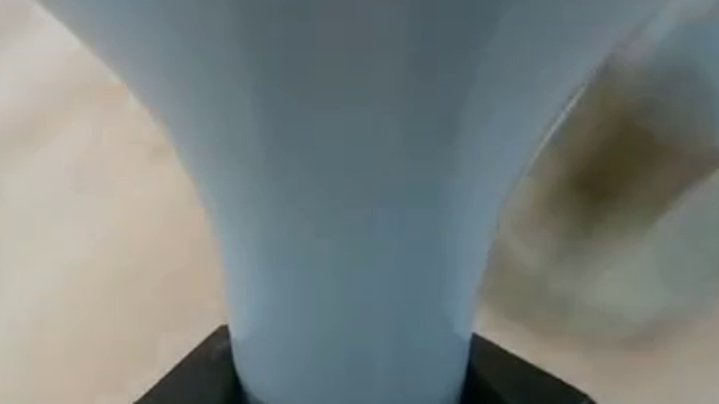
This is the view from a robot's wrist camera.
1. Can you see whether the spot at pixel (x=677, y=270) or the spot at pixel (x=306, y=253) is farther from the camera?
The spot at pixel (x=677, y=270) is farther.
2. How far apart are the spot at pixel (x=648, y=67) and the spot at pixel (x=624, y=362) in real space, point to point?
I'd say 12.0 cm.
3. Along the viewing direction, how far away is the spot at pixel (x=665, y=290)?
About 22.4 cm from the camera.
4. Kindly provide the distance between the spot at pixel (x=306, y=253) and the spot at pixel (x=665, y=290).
About 19.4 cm, straight-line.
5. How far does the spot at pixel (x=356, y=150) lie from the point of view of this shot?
Depth: 5.9 cm.
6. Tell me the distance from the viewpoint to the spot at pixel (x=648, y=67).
About 26.5 cm.
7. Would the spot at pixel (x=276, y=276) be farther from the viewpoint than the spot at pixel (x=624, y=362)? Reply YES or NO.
NO
